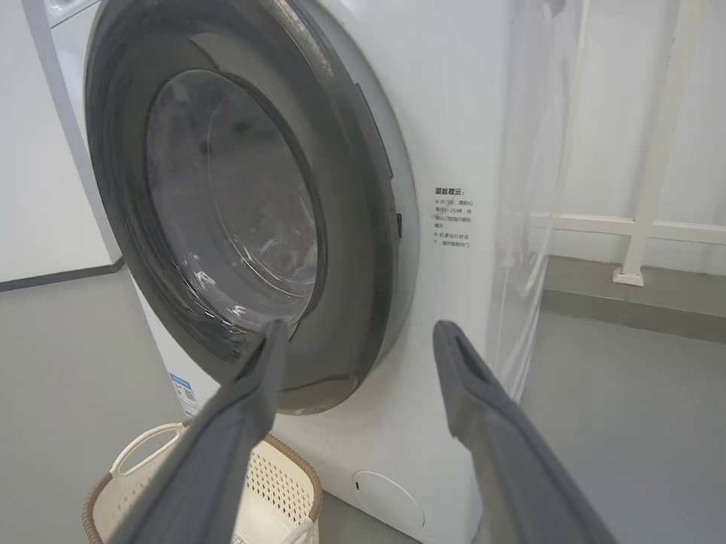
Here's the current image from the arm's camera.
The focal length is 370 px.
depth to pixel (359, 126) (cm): 23.4
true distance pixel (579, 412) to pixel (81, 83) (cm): 93.9
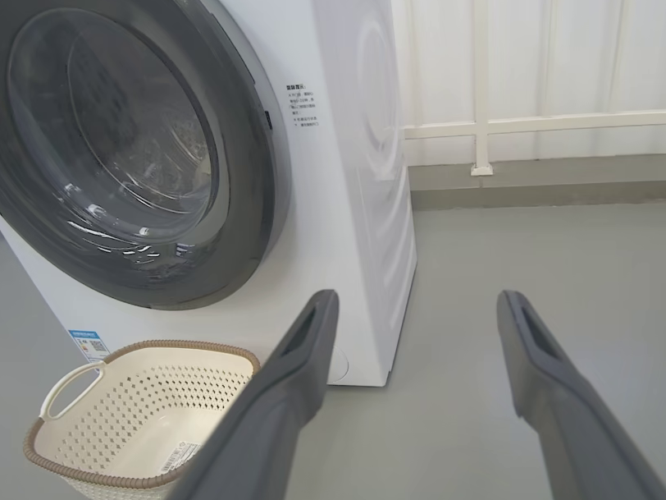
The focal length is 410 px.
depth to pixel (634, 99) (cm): 101.9
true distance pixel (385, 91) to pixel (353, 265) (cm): 30.5
